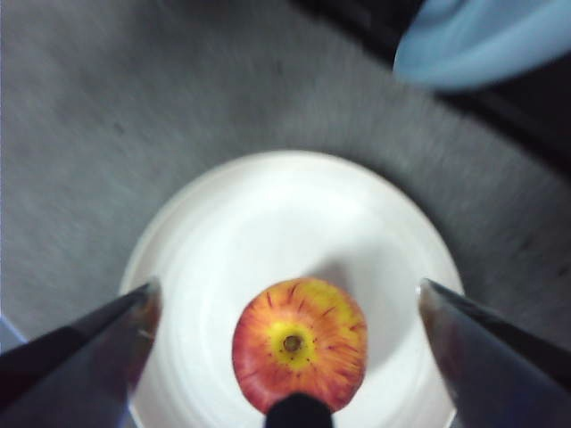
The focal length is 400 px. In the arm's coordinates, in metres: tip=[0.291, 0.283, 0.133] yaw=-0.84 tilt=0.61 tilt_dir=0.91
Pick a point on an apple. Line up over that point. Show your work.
Apple: at (300, 355)
Where the gripper would land: (305, 295)
Offset right in the image ≈ -0.003 m
Offset up in the image ≈ -0.027 m
Image right, in the arm's axes = (cos(yaw), sin(yaw)) = (cos(-0.84), sin(-0.84)) = (0.667, -0.745)
Image up, in the arm's axes = (-sin(yaw), cos(yaw)) = (0.745, 0.667)
Move = offset right × image right + offset up × image up = -0.003 × (0.667, -0.745) + (-0.027) × (0.745, 0.667) = (-0.022, -0.016) m
Target = tip + move = (0.291, 0.283) + (-0.022, -0.016) = (0.269, 0.267) m
Distance to move = √((-0.022)² + (-0.016)²) = 0.027 m
Lined up before moving (within 0.02 m)? 0.027 ≥ 0.02, so no
